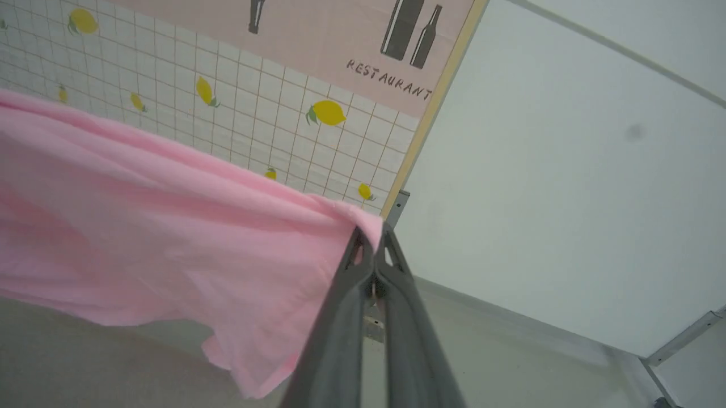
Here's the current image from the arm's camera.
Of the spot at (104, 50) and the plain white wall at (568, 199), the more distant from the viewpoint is the plain white wall at (568, 199).
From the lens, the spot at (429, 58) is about 52.3 cm away.
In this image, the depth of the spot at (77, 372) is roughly 27.3 cm.
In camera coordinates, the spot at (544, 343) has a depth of 101.0 cm.
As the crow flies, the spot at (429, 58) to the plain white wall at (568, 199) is 56.8 cm.
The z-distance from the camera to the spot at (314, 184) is 67.4 cm.
